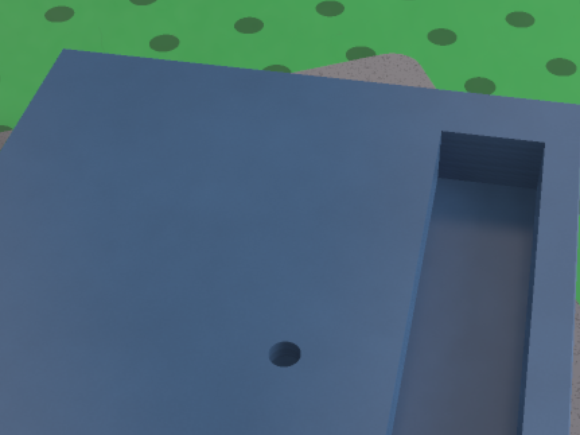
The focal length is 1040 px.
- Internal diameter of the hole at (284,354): 0.9 cm
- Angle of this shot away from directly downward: 47 deg
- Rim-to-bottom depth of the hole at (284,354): 0.6 cm
